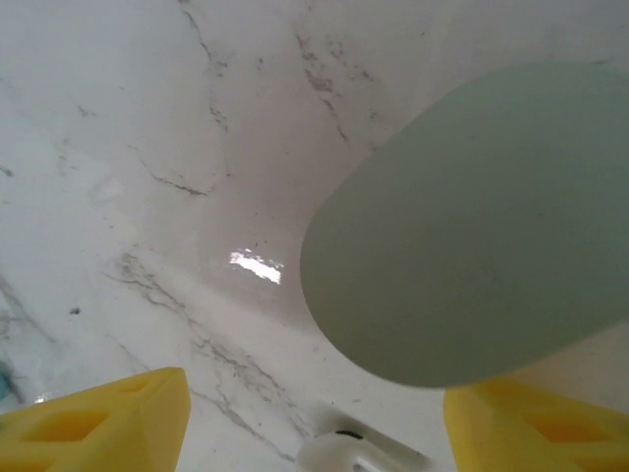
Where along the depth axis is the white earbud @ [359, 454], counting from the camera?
about 0.106 metres
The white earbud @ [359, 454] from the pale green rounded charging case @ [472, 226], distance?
about 0.074 metres
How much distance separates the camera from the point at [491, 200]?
about 0.067 metres
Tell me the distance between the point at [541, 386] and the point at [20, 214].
about 0.173 metres
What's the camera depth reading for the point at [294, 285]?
about 0.100 metres
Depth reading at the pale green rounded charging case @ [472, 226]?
about 0.069 metres
